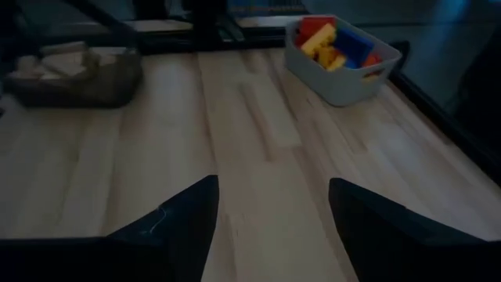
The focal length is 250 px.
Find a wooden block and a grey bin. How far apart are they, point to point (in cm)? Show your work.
Wooden block: pixel (77, 46), depth ≈ 44.7 cm
Grey bin: pixel (340, 85), depth ≈ 42.7 cm
Offset across the image ≈ 46.6 cm
Depth offset = 44.7 - 42.7 = 2.0 cm
Distance = sqrt(offset across the image^2 + depth offset^2) = sqrt(46.6^2 + 2.0^2) = 46.6 cm
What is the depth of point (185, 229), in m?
0.07
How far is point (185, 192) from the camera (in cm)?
8.7
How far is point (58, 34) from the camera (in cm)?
47.7
